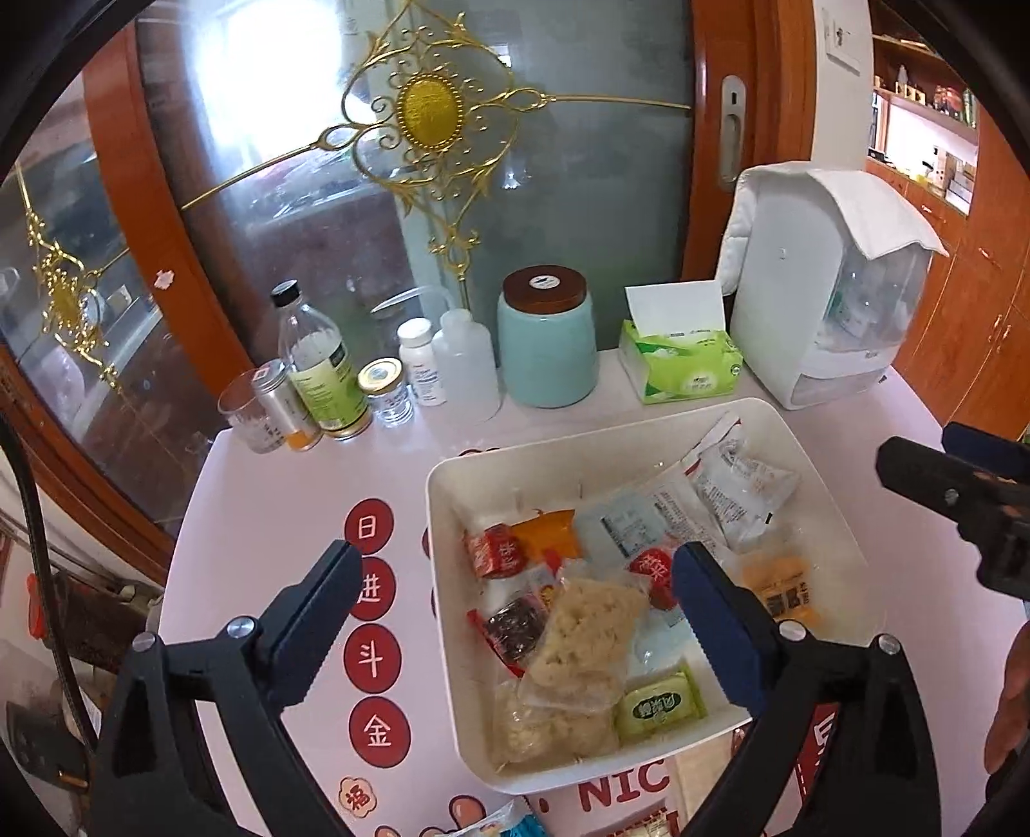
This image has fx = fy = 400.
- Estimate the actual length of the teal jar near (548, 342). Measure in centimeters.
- I'd put the teal jar near (548, 342) at 15.8 centimeters.
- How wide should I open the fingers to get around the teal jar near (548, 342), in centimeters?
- Probably around 10.2 centimeters.
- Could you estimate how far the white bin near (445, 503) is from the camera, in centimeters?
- 31.5 centimeters, roughly.
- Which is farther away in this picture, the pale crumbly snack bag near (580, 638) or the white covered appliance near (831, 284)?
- The white covered appliance, by depth.
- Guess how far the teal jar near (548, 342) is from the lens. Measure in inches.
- Depth: 15.0 inches.
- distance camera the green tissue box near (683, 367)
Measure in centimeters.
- Somewhere near 39.9 centimeters.
